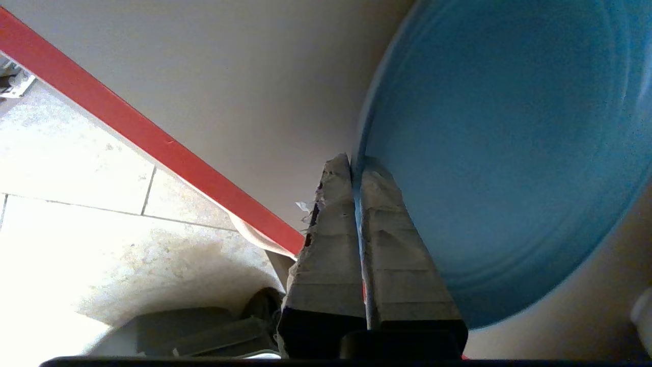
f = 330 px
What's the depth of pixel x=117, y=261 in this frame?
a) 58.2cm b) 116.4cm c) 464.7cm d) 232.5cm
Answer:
a)
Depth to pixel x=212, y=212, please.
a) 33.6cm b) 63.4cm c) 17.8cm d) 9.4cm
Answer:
b)
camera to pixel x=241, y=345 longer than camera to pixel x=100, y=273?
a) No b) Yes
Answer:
a)
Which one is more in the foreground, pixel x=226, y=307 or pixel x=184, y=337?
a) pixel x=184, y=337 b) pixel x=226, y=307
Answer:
a)
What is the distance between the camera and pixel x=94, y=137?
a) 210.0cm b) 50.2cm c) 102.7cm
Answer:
b)
